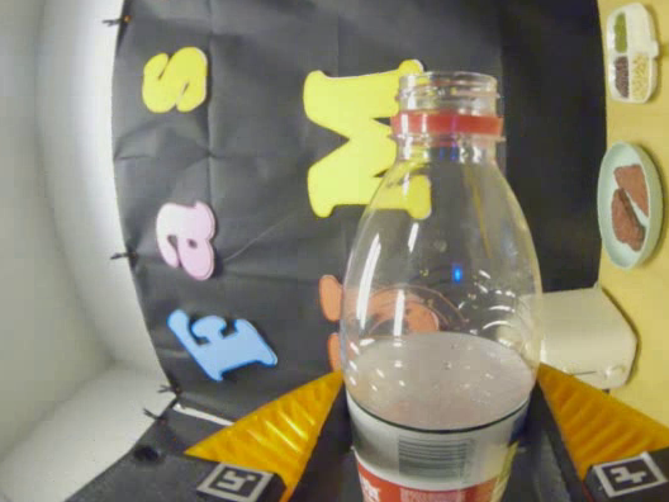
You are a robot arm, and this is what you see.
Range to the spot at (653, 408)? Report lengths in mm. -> 443 millimetres
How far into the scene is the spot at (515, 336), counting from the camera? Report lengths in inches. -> 3.9 inches
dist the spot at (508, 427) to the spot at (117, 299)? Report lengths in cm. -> 199.8 centimetres
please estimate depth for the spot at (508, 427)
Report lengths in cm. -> 10.4 centimetres
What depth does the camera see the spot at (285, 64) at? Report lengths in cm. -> 89.9 centimetres
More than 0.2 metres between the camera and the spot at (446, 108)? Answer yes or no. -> no
